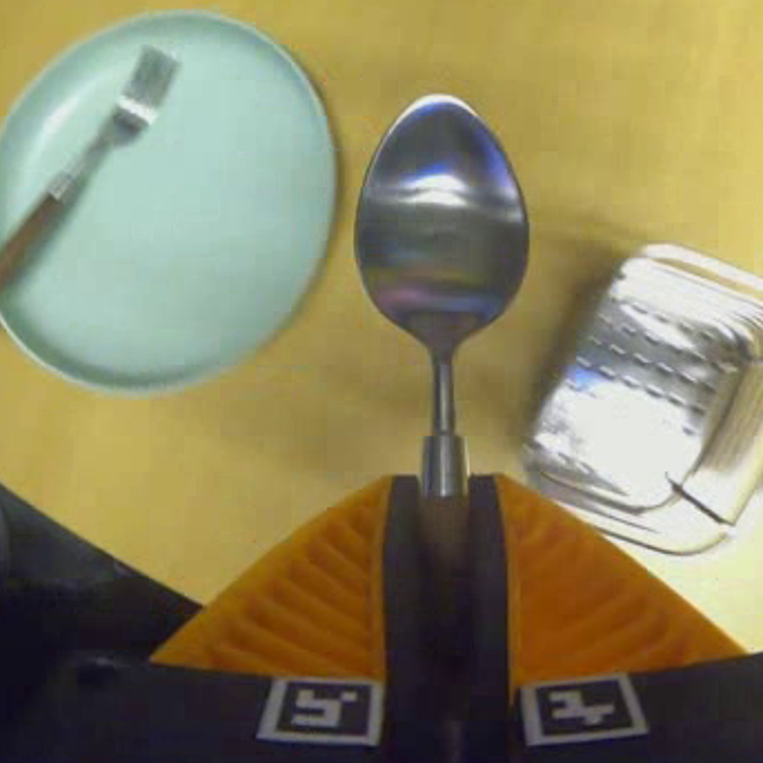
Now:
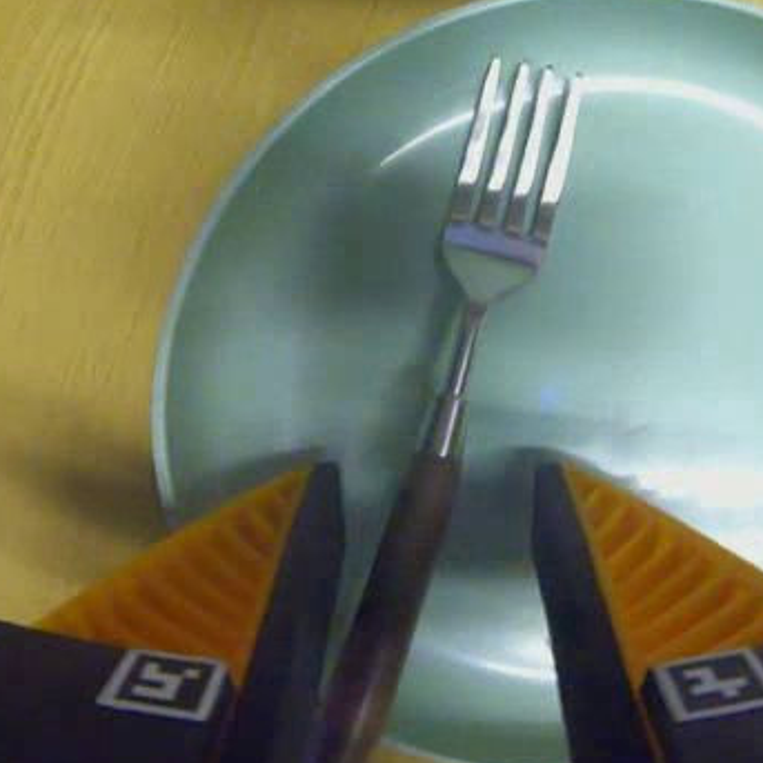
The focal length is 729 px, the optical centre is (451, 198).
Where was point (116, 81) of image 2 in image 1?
[15, 53]
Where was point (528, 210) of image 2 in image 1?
[137, 117]
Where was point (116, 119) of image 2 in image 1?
[11, 71]
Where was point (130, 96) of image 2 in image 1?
[19, 60]
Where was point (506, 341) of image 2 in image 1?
[117, 174]
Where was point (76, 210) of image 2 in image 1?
out of view
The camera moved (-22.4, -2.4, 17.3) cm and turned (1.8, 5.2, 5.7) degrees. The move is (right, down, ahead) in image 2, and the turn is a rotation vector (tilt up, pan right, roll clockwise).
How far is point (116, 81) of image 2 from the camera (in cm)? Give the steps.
Match in image 1: (15, 53)
Lens distortion: too large to triangulate
Depth ≈ 20.8 cm
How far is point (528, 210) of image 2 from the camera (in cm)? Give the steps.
Match in image 1: (137, 117)
Lens distortion: too large to triangulate
Depth ≈ 17.7 cm
